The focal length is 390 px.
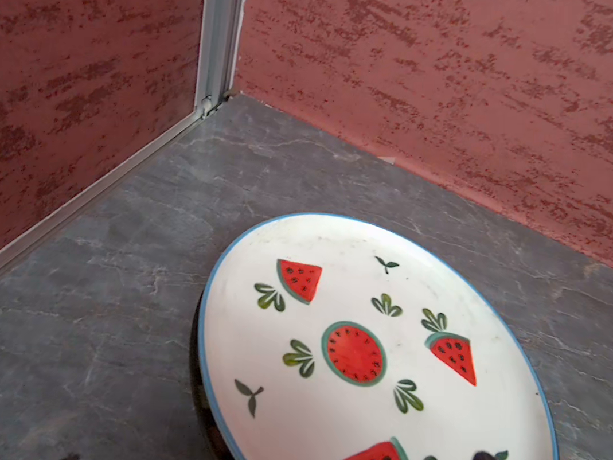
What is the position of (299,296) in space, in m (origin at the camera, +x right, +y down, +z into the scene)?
(-0.005, 0.039, 0.240)

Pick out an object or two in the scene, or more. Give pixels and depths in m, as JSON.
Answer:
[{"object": "dark-rimmed plate", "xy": [354, 408], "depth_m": 0.199}]

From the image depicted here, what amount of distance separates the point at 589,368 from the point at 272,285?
27.1 centimetres

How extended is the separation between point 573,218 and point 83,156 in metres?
0.515

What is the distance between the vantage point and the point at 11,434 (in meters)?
0.169

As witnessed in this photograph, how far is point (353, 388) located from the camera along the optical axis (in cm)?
20.8

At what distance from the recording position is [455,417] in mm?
218

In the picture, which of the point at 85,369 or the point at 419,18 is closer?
the point at 85,369

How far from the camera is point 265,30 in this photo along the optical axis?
0.460 m

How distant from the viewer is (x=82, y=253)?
0.818 ft

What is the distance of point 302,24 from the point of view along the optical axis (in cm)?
44.4

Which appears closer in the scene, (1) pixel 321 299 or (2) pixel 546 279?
(1) pixel 321 299

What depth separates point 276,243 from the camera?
260mm

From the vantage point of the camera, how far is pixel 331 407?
19.5cm

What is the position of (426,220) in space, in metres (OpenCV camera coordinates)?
(0.118, -0.007, 0.402)

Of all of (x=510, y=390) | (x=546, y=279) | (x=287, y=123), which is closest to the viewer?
(x=510, y=390)

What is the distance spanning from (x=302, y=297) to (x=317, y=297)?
11 mm

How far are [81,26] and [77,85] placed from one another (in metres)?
0.041
